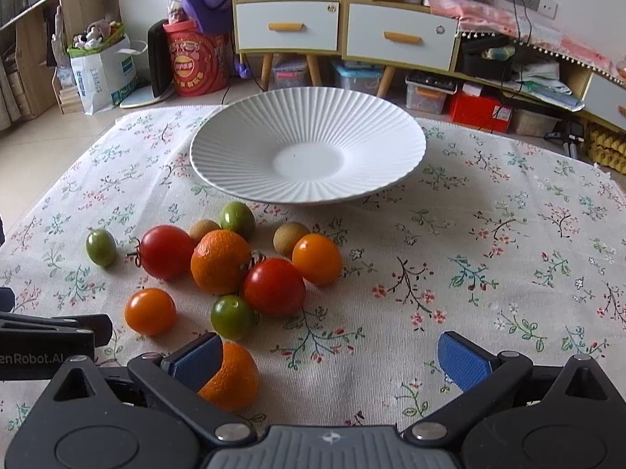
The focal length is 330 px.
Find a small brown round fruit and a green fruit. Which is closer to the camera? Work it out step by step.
Small brown round fruit: at (289, 233), depth: about 22.0 cm
Green fruit: at (232, 315), depth: about 17.9 cm
Compare the depths: 17.9 < 22.0
Answer: green fruit
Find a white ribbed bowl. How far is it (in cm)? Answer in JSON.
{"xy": [304, 144], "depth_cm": 31.6}
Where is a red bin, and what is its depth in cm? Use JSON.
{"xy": [199, 65], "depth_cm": 106.4}
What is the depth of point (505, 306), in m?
0.211
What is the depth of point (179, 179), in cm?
28.3
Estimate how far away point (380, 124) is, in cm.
30.6
